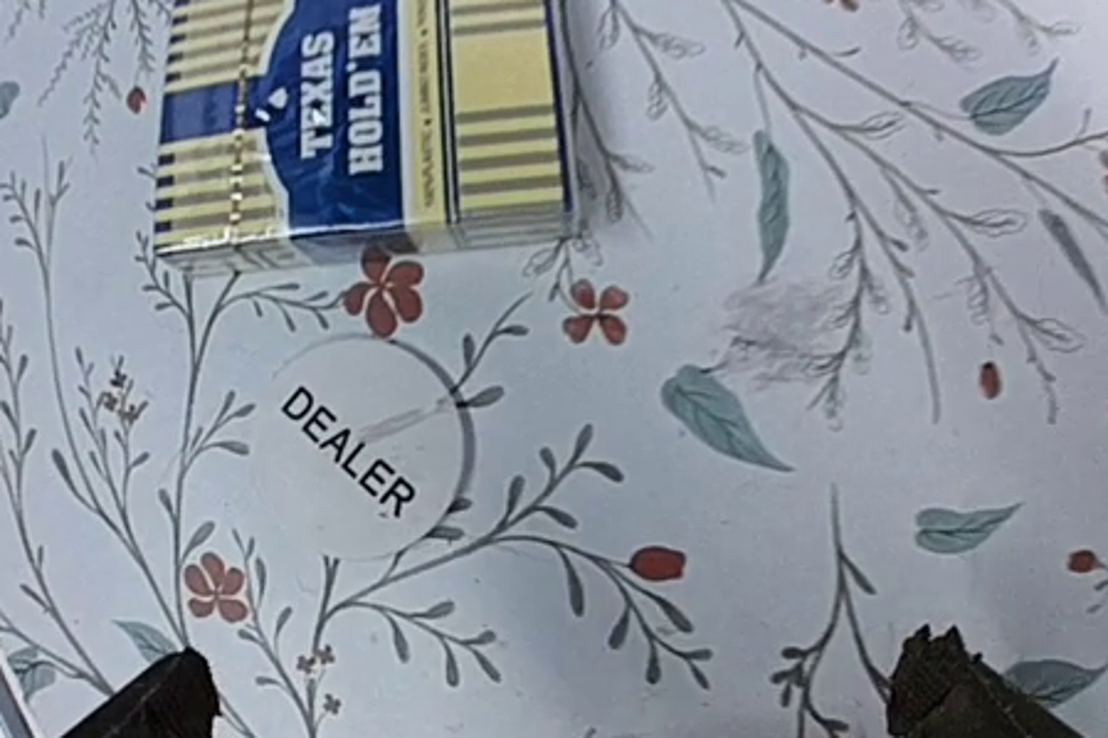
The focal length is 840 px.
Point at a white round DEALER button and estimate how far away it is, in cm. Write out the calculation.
Position in the image: (363, 433)
Endpoints: (362, 339), (362, 556)
Size in pixels = 556 - 339 = 217 px
Real size: about 4.6 cm
Distance = focal length * real size / size in pixels = 840 * 4.6 / 217 = 17.8 cm
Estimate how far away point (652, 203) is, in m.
0.183
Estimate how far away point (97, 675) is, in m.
0.163
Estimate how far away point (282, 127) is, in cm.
17.0
